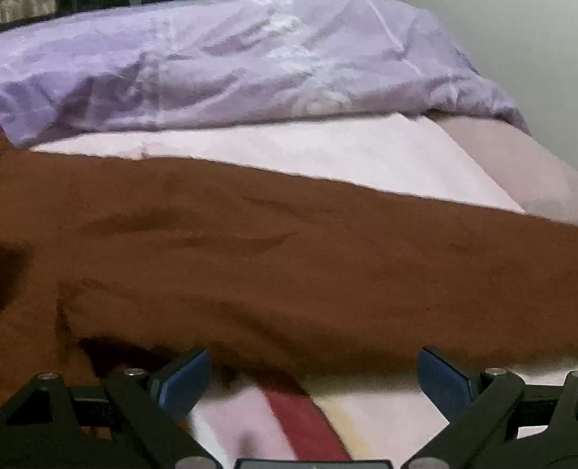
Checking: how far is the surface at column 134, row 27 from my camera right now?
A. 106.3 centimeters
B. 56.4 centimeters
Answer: B
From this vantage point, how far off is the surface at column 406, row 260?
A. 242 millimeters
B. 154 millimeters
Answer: A
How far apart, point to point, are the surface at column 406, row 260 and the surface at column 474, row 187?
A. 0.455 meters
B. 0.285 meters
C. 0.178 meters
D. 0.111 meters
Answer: C
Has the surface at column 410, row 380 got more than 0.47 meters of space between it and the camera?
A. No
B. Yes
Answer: A
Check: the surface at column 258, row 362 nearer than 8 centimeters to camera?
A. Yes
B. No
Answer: B
